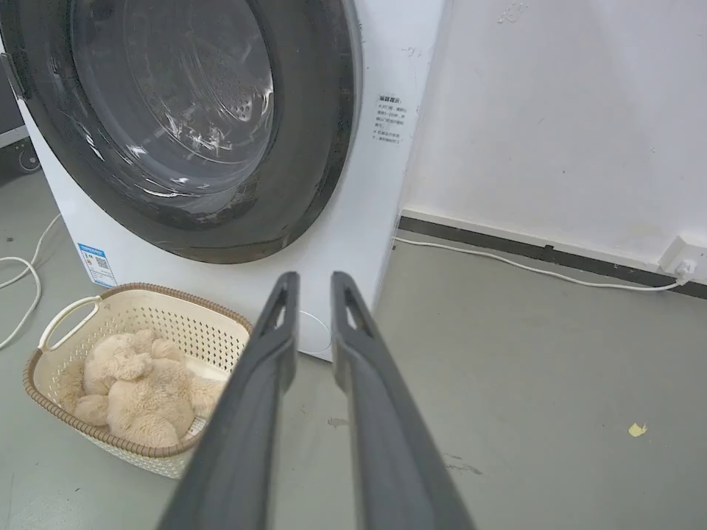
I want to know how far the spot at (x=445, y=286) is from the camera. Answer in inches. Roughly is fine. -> 36 in
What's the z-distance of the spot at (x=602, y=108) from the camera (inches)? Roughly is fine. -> 31 in
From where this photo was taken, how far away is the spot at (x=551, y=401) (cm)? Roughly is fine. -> 71 cm
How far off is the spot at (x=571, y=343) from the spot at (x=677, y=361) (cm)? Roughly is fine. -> 22 cm
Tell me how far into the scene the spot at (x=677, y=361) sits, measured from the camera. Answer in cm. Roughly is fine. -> 82 cm
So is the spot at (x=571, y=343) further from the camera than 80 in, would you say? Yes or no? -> no
